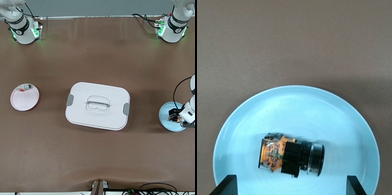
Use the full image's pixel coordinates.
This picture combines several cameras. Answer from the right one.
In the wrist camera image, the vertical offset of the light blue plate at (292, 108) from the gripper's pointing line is 66 mm up.
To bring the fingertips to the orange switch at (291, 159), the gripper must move 2 mm left, 16 mm up and 24 mm forward.
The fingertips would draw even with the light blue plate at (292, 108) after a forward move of 46 mm.
